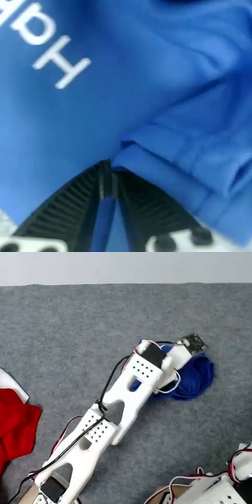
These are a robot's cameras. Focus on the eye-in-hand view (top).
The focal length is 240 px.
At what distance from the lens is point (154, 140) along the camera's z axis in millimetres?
118

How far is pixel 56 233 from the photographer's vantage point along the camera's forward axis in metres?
0.081

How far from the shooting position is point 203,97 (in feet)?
0.383

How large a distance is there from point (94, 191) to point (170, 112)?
0.176ft

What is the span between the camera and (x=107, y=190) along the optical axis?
12.2cm

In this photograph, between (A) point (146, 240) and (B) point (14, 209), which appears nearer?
(A) point (146, 240)

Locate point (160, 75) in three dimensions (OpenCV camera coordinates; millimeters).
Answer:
(18, -26, 122)

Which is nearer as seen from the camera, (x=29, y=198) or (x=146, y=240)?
(x=146, y=240)

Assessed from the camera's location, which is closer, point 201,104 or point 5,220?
point 201,104

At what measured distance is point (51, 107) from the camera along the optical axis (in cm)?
13.1

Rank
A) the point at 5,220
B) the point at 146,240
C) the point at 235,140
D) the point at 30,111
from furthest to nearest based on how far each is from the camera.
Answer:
the point at 5,220
the point at 30,111
the point at 235,140
the point at 146,240

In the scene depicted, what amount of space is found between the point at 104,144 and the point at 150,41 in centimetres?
5.9

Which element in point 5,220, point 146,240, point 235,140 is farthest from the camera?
point 5,220

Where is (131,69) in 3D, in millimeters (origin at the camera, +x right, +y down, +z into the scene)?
(3, -29, 124)

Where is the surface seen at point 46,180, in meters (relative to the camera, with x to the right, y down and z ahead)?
(-0.045, 0.031, 0.136)

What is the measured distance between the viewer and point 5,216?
0.513ft

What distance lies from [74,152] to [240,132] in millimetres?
86

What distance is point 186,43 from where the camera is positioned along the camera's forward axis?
116 mm

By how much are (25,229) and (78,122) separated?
63mm

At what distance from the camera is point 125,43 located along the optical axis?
12.2 cm

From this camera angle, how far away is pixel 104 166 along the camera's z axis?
12.5cm

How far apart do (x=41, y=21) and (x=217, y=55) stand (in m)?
0.090

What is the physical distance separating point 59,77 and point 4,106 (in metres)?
0.035
